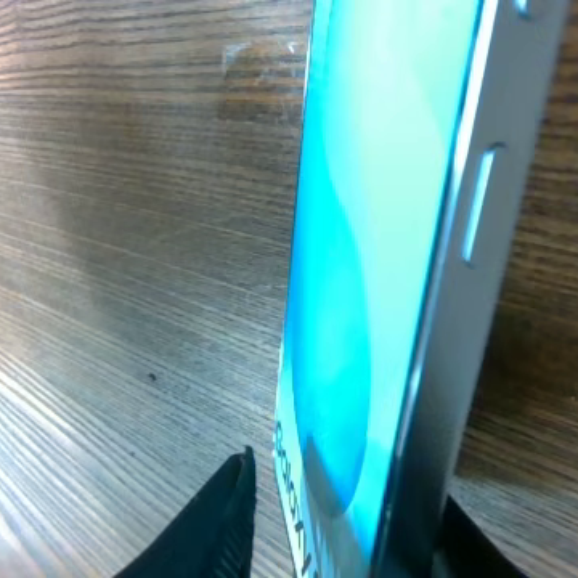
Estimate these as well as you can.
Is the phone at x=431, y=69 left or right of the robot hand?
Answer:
right
